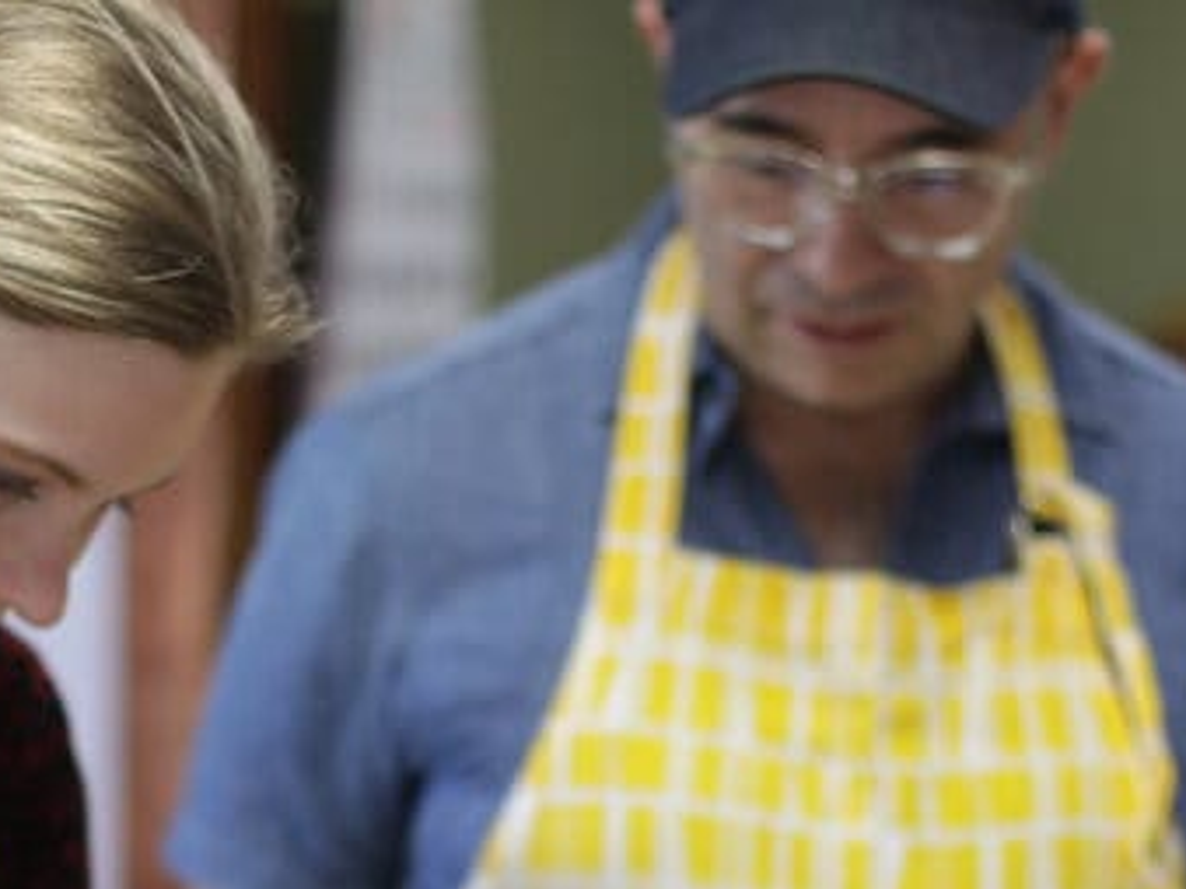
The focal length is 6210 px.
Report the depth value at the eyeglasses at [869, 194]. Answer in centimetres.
278.2

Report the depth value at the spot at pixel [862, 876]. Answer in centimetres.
288.4

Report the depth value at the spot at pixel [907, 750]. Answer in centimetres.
290.2

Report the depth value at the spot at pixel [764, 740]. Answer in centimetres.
289.5

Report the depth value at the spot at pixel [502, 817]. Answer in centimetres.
289.8

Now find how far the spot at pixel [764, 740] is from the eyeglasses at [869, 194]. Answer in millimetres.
266

